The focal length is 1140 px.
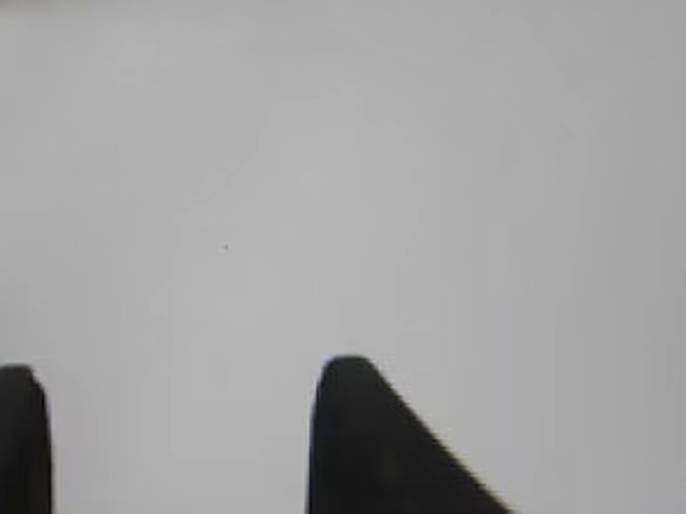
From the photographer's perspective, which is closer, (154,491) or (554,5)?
(154,491)

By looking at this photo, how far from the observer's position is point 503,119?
45.0 centimetres

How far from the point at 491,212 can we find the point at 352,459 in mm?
330

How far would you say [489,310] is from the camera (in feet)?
1.312

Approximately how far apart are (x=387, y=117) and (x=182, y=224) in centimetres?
9.4

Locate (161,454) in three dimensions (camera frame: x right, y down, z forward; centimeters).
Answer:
(-5.7, 6.2, 35.8)

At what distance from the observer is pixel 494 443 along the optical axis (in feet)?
1.220

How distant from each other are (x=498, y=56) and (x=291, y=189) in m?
0.109

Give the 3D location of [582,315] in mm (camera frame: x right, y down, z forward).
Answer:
(80, 19, 402)

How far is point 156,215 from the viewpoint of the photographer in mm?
410

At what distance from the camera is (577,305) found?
40.4 cm

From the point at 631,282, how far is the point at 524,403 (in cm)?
6.3

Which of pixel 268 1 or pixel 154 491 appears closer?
pixel 154 491

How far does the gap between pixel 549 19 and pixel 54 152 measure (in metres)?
0.211

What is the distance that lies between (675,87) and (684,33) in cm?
3.1

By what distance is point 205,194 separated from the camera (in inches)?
16.43

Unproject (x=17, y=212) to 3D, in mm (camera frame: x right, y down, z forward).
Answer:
(-118, -16, 405)

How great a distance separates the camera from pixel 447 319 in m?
0.396

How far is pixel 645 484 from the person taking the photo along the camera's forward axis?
369 mm

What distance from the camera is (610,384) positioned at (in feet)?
1.272
